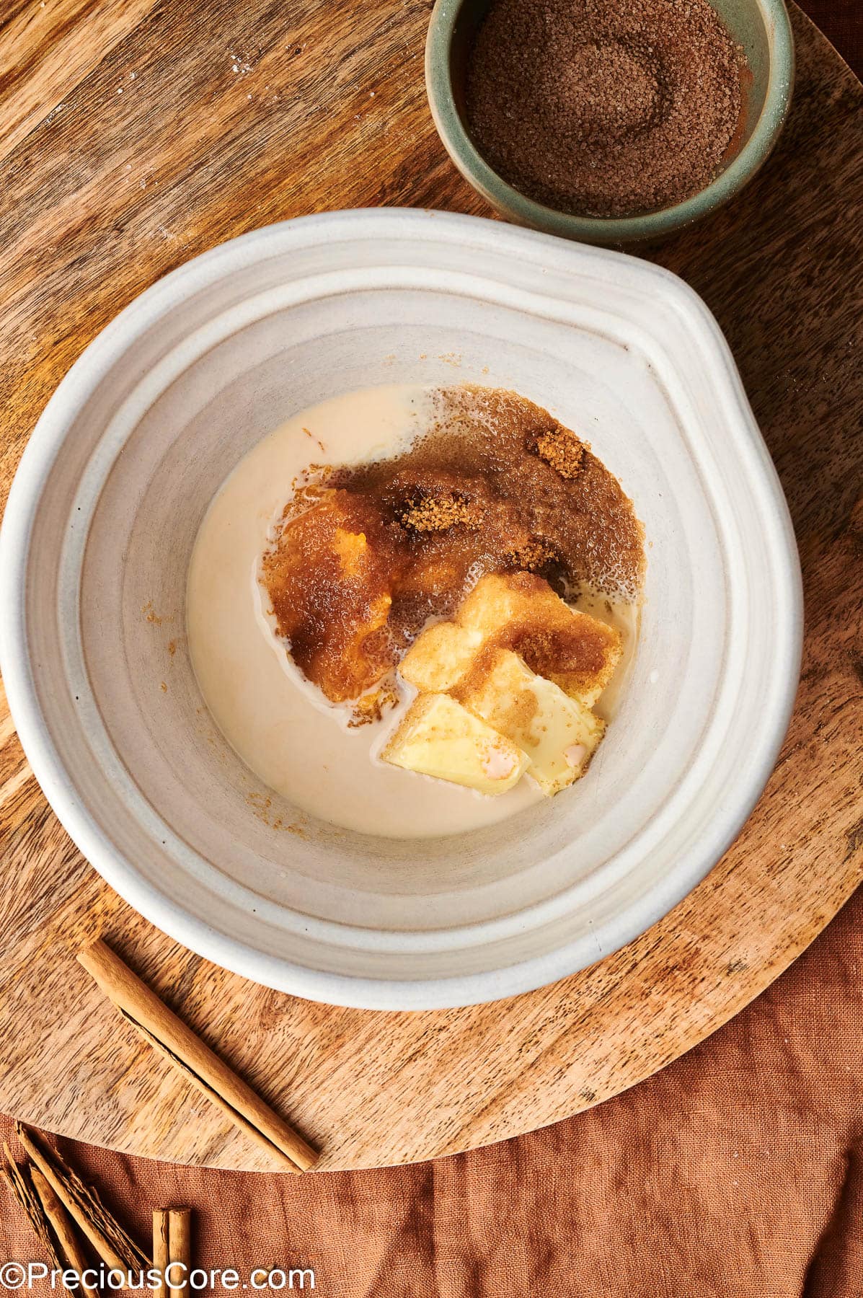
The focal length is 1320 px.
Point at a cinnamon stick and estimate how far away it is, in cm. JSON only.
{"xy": [195, 1057], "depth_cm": 33.1}
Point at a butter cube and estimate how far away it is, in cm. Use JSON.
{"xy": [544, 632], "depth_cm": 33.9}
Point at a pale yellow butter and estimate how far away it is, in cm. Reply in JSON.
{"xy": [454, 746], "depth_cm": 33.6}
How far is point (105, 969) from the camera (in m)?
0.330
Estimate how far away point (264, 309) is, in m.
0.315
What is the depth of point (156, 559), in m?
0.334
